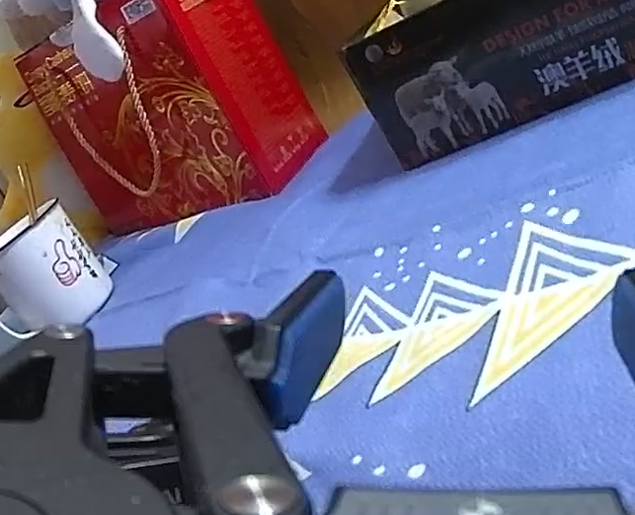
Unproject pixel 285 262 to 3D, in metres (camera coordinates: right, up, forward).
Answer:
(-0.017, -0.003, 0.404)

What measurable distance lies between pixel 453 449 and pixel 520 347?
4.3cm

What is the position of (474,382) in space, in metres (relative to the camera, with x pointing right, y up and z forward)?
(0.050, -0.042, 0.236)

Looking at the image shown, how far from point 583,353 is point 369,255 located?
15.7 centimetres

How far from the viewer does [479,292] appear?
0.909ft

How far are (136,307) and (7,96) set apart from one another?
287mm

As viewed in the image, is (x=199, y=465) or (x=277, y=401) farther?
(x=277, y=401)

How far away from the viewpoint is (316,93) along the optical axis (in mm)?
644

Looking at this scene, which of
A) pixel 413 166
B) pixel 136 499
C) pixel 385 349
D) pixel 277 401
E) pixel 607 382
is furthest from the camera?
pixel 413 166

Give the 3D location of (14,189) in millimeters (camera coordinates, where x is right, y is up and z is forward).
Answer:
(-300, 53, 677)

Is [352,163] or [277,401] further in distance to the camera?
[352,163]

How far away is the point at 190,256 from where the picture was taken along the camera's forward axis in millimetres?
524

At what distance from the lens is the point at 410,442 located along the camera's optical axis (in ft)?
0.753

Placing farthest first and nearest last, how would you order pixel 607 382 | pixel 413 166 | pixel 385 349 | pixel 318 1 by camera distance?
1. pixel 318 1
2. pixel 413 166
3. pixel 385 349
4. pixel 607 382

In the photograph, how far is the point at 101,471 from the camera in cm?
6.7

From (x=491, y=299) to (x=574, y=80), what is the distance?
0.170 m

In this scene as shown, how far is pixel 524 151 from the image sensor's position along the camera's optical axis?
1.164 feet

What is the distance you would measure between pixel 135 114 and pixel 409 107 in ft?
0.847

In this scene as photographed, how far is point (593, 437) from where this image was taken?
184mm

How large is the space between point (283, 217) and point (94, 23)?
201 millimetres

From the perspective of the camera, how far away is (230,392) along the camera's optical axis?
0.265ft

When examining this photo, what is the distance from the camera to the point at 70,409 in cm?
7.7
